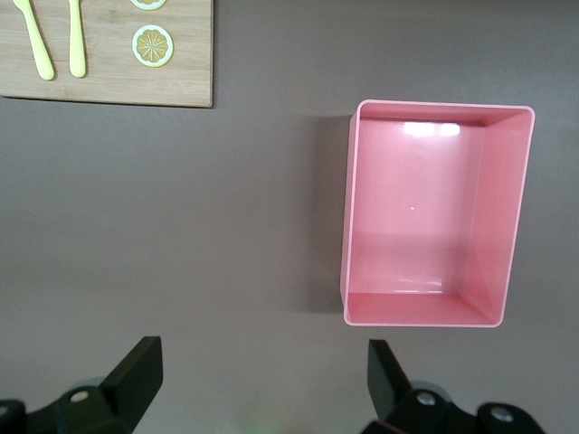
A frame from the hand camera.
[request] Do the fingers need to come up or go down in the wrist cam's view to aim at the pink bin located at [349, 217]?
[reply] Up
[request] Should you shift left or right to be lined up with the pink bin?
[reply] Right
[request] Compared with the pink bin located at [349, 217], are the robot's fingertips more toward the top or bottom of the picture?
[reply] Bottom
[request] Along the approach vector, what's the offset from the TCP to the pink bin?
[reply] 34.9 centimetres
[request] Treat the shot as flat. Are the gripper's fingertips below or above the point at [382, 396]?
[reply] Above
